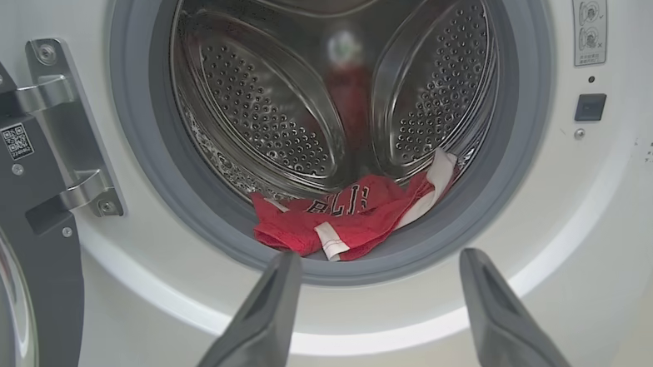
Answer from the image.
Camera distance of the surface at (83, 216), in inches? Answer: 13.1
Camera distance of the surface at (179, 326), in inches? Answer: 13.7
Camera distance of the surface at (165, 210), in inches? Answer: 13.1
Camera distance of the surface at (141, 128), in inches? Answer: 12.0
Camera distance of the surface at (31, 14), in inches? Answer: 10.6
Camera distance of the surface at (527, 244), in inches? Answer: 11.5
